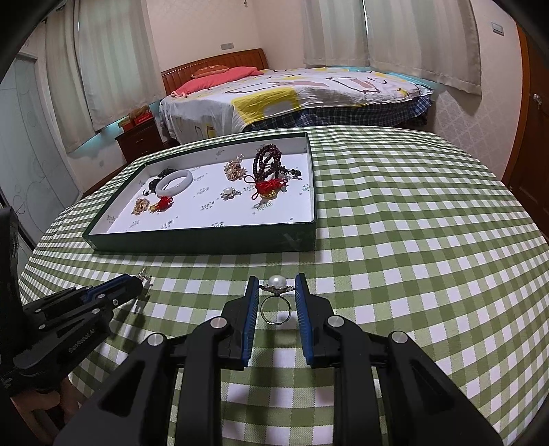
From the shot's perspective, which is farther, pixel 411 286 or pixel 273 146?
pixel 273 146

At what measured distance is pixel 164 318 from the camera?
0.15 metres

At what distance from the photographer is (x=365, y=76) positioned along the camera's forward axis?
96.7 cm

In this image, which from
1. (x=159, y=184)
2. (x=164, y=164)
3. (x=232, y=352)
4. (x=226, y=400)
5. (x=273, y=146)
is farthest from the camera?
(x=164, y=164)

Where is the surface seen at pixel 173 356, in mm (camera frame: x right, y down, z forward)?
(-38, 46, 60)

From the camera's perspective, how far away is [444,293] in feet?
0.42

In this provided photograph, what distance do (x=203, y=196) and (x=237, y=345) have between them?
0.799 feet

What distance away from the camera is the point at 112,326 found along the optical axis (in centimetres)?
14.7

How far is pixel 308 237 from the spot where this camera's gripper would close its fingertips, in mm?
58

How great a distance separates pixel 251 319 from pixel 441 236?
0.665 feet

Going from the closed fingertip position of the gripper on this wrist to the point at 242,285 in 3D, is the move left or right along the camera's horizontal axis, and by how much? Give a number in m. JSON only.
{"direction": "left", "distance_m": 0.030}

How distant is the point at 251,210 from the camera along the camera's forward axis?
238mm

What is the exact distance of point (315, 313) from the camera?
0.08m

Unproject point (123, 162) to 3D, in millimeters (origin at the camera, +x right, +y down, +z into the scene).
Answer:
(-1842, -819, 1931)

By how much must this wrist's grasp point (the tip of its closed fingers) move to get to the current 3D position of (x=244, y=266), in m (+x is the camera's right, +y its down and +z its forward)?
(-0.031, -0.005, 0.056)

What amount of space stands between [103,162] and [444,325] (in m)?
2.88

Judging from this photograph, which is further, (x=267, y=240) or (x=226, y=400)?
(x=267, y=240)

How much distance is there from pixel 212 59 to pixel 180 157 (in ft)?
8.29

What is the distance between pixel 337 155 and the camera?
312 mm

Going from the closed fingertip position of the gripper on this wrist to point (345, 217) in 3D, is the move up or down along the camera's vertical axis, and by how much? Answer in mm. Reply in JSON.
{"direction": "up", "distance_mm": 50}

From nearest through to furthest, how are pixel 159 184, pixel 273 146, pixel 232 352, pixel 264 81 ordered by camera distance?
pixel 232 352 → pixel 273 146 → pixel 159 184 → pixel 264 81

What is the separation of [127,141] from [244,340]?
7.656 ft

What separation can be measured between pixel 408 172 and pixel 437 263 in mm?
164

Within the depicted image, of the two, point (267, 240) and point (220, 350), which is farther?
point (267, 240)

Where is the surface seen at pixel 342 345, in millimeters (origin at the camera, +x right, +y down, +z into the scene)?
(22, 39, 62)

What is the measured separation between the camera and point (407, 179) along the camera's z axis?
24.5 centimetres

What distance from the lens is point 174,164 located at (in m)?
0.36
